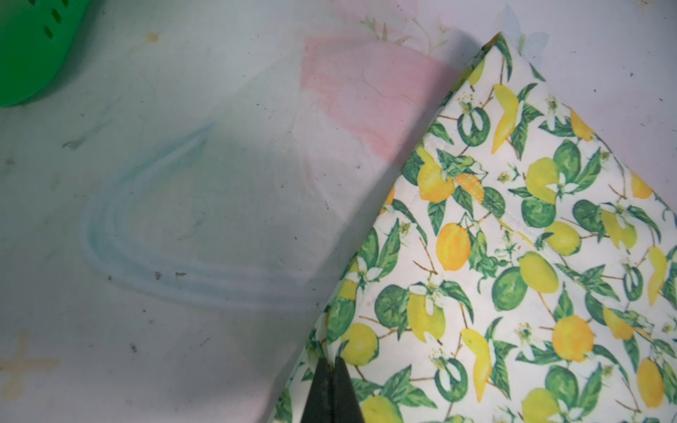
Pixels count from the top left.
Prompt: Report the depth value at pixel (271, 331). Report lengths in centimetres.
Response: 11.0

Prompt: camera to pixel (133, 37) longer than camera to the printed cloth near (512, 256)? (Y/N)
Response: N

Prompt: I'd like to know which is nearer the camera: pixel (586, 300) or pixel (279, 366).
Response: pixel (279, 366)

